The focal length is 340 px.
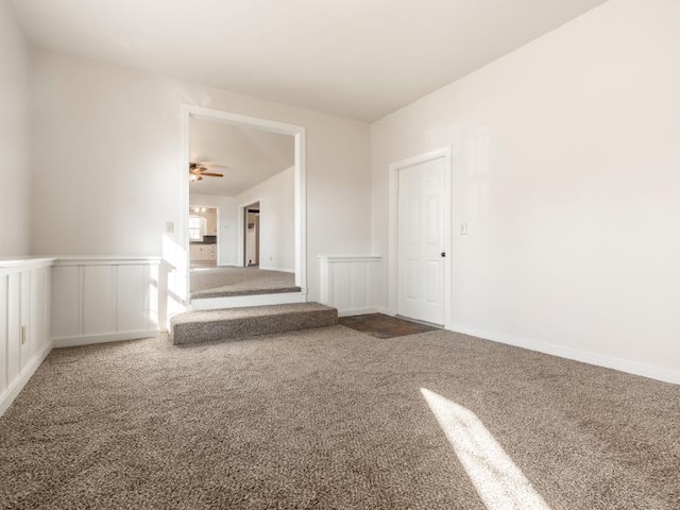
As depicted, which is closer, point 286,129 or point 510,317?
point 510,317

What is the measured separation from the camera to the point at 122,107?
338cm

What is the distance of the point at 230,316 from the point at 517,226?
2.89 metres

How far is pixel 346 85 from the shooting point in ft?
12.4

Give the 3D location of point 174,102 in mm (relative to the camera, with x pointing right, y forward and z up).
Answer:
(-1742, 3594, 1608)

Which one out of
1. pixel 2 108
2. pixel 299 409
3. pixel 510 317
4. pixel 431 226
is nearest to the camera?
pixel 299 409

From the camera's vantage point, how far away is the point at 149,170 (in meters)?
3.47

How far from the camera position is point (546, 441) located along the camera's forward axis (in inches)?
59.6

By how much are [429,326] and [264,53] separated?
329 cm

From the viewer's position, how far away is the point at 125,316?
3293mm

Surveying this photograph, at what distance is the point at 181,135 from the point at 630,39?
3.92 metres

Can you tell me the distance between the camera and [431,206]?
13.3 ft

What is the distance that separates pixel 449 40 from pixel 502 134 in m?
0.96

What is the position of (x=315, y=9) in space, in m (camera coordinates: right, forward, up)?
(-0.19, 2.57, 1.86)

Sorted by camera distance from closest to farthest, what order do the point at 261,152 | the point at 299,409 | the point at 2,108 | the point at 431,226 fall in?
the point at 299,409 < the point at 2,108 < the point at 431,226 < the point at 261,152

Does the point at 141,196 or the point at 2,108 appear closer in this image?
the point at 2,108

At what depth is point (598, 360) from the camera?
2562 millimetres

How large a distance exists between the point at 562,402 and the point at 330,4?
3062 millimetres

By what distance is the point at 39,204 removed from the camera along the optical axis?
3.09 meters

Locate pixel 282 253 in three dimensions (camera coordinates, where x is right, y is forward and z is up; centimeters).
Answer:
(-135, 792, 4)

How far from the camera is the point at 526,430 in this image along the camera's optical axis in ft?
5.28

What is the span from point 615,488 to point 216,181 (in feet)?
29.1

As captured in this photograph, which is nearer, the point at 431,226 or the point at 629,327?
the point at 629,327
